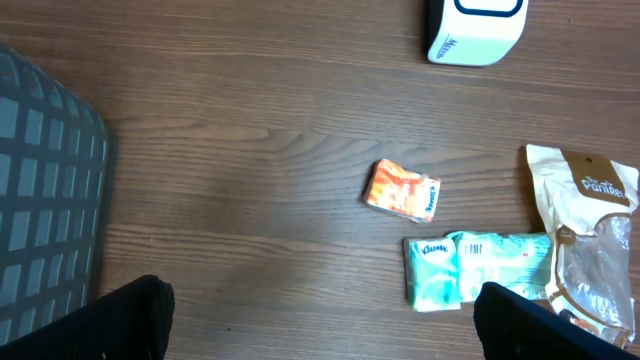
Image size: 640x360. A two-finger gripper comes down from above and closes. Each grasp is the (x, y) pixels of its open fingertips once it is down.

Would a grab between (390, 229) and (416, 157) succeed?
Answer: Yes

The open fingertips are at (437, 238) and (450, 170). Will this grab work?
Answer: No

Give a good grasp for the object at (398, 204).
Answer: [[389, 222], [408, 162]]

